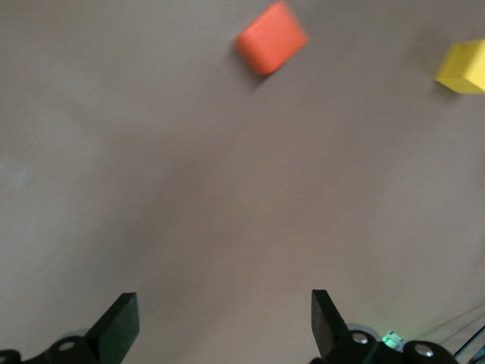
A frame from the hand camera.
* **distance, fingertips to the yellow cube seen at (460, 72) (millimeters):** 408
* **distance, fingertips to the orange cube seen at (275, 36) (millimeters):** 259
